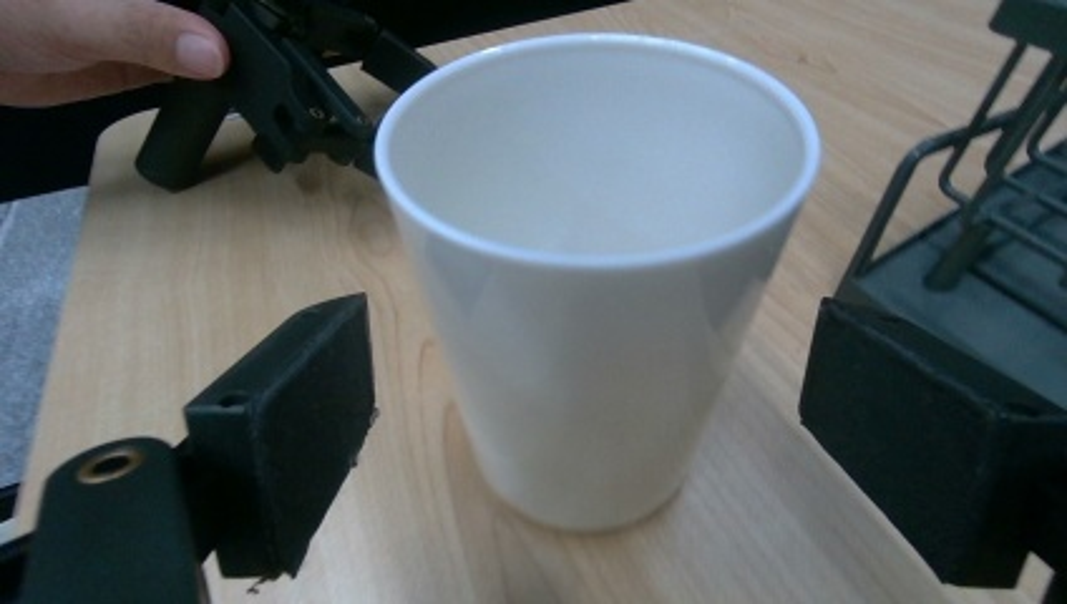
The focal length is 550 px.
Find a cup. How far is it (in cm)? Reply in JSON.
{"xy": [597, 278], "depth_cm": 7.1}
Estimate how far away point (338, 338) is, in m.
0.080
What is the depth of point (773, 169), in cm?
10.3
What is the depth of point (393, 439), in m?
0.168
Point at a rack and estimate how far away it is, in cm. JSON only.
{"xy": [977, 227], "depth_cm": 15.6}
